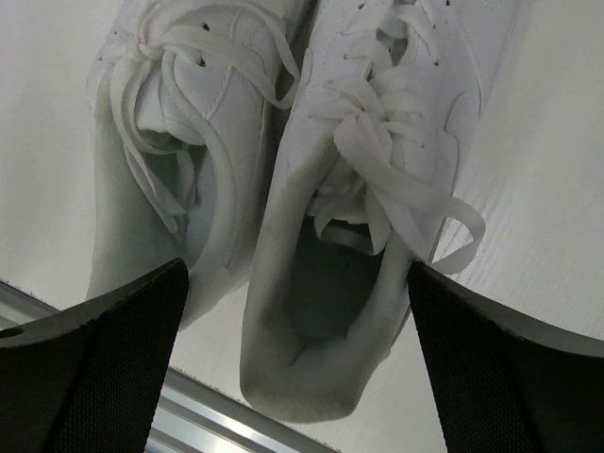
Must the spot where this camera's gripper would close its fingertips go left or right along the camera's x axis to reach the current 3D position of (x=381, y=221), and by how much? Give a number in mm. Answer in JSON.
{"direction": "right", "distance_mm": 30}

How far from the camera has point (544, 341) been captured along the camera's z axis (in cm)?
7.4

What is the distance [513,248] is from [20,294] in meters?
0.349

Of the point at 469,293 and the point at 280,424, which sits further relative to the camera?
the point at 280,424

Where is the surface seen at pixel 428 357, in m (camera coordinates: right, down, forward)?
(0.043, 0.045, 0.127)

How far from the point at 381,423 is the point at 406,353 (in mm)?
54

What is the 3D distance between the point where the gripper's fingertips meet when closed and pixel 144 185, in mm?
75

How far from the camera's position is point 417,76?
0.123 m

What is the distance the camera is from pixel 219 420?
0.270 meters

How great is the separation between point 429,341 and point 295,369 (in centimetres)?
5.1

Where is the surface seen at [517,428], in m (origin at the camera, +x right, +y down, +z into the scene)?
(0.044, 0.042, 0.075)

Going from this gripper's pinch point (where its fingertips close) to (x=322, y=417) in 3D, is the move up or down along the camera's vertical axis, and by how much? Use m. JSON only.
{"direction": "down", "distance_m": 0.049}

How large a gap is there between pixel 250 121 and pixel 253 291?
6.8 cm

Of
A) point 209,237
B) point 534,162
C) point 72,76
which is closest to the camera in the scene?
point 209,237

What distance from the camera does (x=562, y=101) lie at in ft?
0.652

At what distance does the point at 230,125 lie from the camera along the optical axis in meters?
0.139

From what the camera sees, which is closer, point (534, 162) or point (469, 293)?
point (469, 293)

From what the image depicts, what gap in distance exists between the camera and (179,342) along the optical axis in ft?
0.864

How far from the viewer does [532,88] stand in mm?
200

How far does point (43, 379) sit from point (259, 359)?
8.0 cm

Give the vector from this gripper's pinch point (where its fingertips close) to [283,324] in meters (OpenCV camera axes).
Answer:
(-0.005, 0.023, 0.004)

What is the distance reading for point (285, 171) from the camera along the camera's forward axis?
122 mm

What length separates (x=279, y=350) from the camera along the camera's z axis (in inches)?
5.71

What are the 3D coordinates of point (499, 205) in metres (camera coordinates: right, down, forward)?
(0.114, -0.012, 0.213)

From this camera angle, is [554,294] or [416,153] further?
[554,294]

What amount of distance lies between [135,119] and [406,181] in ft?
0.320

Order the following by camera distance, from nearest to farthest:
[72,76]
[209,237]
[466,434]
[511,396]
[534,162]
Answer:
1. [511,396]
2. [466,434]
3. [209,237]
4. [534,162]
5. [72,76]
